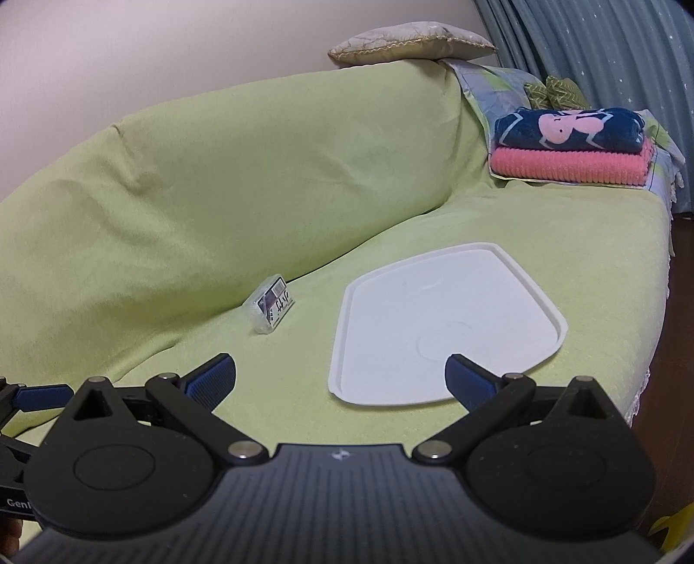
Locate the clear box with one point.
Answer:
[273, 309]

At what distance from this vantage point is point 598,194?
0.54m

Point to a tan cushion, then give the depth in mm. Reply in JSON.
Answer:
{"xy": [407, 47], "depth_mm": 746}

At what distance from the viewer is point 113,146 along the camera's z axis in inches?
18.93

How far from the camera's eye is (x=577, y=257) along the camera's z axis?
0.34 metres

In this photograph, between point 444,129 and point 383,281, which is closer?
point 383,281

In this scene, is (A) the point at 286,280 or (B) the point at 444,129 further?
(B) the point at 444,129

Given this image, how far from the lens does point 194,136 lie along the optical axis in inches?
20.70

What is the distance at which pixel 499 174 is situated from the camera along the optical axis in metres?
0.89

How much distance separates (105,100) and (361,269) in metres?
0.89

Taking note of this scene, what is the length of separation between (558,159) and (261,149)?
30.27 inches

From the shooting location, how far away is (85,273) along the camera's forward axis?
44.8cm

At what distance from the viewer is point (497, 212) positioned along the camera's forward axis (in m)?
0.61

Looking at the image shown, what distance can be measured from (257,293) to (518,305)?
0.35 metres

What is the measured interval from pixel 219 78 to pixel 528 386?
1084 mm

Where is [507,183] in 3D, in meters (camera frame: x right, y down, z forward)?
(0.517, -0.299, 0.876)

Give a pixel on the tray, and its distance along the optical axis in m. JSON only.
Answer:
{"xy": [433, 269], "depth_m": 0.440}

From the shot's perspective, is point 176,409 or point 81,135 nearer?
point 176,409

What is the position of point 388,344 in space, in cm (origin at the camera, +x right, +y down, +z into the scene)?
(5.0, 6.5, 32.6)

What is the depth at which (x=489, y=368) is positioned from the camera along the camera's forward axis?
242 mm
